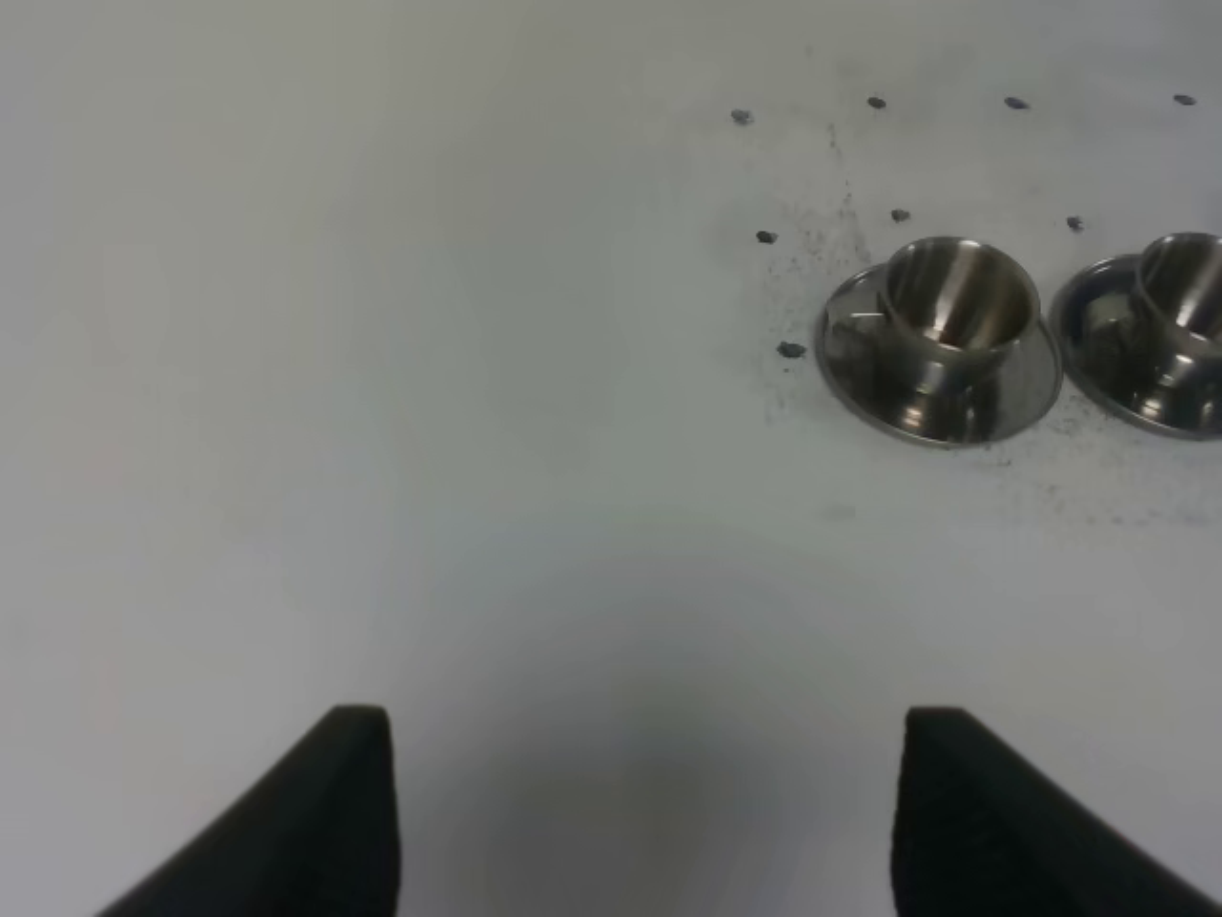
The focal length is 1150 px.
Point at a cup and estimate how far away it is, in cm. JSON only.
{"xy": [957, 300], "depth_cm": 45.0}
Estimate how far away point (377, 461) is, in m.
0.417
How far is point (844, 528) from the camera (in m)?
0.412
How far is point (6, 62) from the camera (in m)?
0.546
